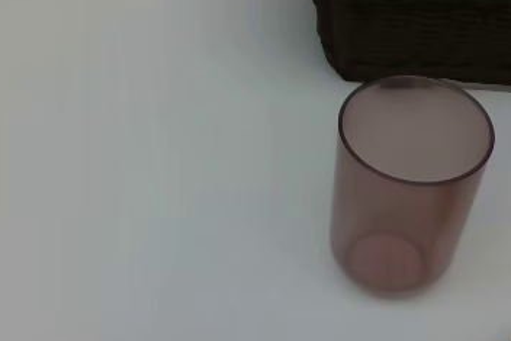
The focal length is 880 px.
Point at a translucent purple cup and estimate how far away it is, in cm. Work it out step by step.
Location: (414, 150)
Edges: (404, 294), (420, 77)
Apparent span = sqrt((420 - 404)^2 + (294 - 77)^2) = 218 px
Physical span: about 10.9 cm
Distance = focal length * physical span / apparent span = 880 * 10.9 / 218 = 44.0 cm
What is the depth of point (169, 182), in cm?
50.3
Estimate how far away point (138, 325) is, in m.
0.441
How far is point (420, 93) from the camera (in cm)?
42.1
